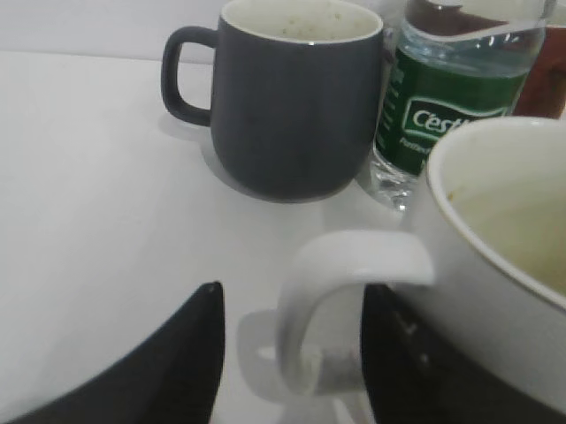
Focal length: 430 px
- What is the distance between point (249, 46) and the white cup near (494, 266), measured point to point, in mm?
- 139 mm
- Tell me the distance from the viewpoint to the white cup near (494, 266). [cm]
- 8.2 cm
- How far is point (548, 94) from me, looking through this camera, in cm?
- 24.0 cm
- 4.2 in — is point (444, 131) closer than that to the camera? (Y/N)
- N
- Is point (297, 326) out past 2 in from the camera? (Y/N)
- Y
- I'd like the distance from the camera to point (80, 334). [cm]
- 15.9 cm
